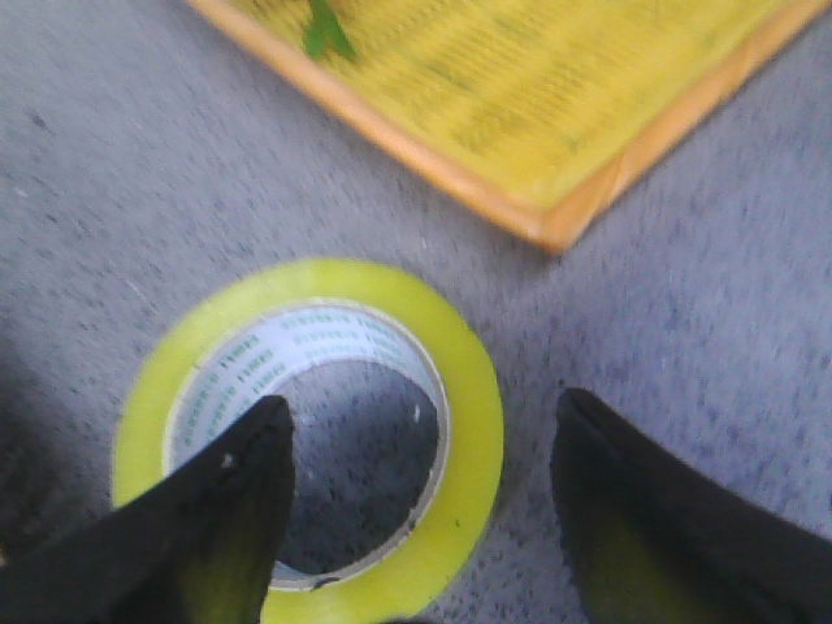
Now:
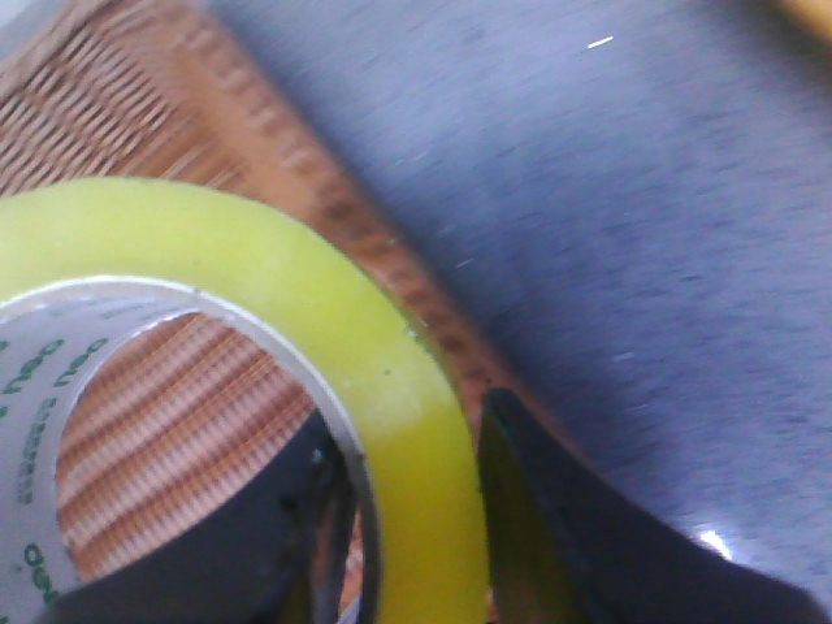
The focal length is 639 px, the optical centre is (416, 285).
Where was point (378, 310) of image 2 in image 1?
moved
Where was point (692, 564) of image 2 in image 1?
on the gripper
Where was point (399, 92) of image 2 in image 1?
out of view
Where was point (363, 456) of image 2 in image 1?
moved
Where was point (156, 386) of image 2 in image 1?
out of view
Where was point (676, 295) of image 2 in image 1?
hidden
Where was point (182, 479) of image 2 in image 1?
out of view
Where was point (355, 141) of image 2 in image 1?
out of view
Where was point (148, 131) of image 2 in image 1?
out of view
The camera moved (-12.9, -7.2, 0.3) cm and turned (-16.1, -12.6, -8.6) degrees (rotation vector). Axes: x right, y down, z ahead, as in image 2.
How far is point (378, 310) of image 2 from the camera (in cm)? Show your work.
Match in image 1: it moved, so can't triangulate
Depth ≈ 9.2 cm
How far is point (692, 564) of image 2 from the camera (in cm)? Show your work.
Match in image 1: it moves with the camera, so can't triangulate
Depth ≈ 6.3 cm
